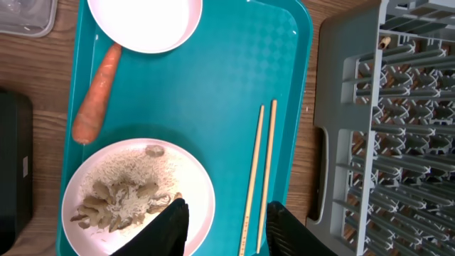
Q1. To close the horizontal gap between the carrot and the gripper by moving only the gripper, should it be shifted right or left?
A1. left

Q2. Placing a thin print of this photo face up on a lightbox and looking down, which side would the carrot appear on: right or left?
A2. left

